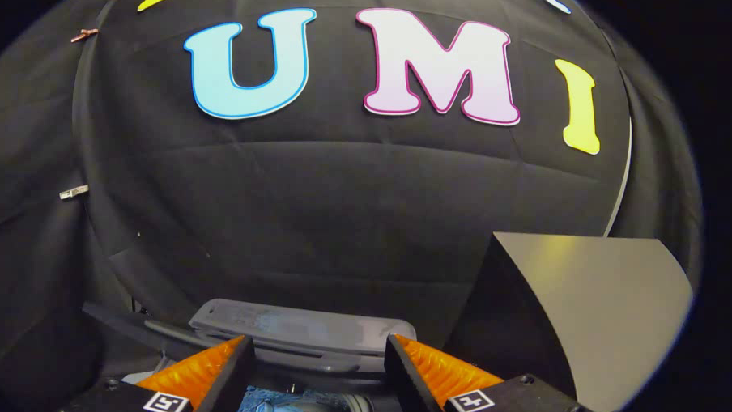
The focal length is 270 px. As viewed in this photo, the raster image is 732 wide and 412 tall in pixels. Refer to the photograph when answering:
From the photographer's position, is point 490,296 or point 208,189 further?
point 208,189

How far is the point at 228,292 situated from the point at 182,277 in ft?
0.60

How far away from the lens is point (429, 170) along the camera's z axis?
57.2 centimetres

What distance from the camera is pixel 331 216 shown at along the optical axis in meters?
0.61

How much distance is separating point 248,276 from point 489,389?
0.75 meters

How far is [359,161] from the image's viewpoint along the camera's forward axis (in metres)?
0.57

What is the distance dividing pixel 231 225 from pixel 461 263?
24.19 inches

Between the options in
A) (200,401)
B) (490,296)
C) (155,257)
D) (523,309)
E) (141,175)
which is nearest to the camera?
(200,401)

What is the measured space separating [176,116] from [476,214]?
79.0 cm

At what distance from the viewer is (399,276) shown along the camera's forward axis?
67.3 cm

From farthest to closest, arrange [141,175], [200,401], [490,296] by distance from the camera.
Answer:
[141,175] > [490,296] > [200,401]

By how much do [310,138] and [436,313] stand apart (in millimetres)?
659

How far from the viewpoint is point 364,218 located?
2.016 ft

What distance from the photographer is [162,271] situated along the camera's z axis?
69.5 centimetres

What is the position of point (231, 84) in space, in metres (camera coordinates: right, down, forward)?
(-0.284, -0.328, 0.486)

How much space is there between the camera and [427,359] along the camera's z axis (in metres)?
0.11

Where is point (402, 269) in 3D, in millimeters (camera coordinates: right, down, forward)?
(99, 186, 665)

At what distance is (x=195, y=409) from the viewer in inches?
2.01

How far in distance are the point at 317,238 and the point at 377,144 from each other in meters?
0.29

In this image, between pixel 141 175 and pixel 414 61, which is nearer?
pixel 414 61

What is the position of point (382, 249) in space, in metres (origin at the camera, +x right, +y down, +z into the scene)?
(0.042, 0.122, 0.643)

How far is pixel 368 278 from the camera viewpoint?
2.224 feet

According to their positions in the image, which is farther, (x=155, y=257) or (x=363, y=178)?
(x=155, y=257)
